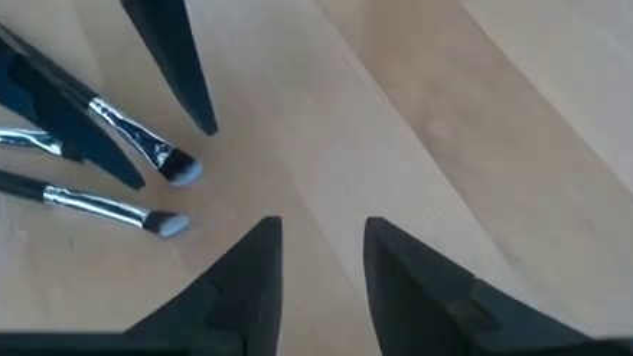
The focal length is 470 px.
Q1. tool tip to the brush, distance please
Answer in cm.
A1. 10.4 centimeters

